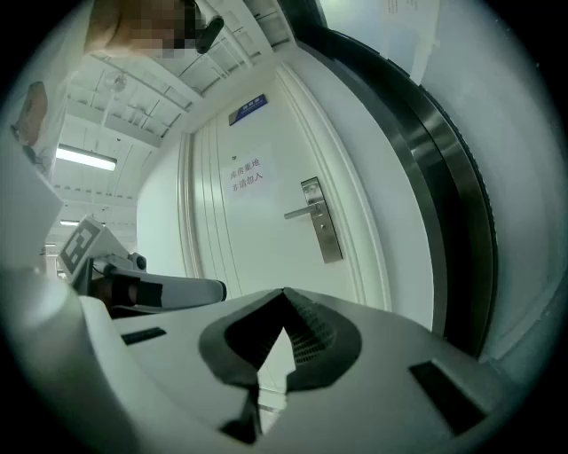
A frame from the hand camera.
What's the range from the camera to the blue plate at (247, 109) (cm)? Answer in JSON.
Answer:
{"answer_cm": 71.0}
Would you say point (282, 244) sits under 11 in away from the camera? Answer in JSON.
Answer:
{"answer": false}
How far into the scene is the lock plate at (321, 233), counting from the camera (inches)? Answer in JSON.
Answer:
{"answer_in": 19.1}
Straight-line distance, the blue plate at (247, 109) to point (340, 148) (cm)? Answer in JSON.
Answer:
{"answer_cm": 72.1}
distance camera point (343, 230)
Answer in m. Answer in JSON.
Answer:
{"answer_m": 0.435}
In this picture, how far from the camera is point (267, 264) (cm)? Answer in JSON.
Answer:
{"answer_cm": 57.4}
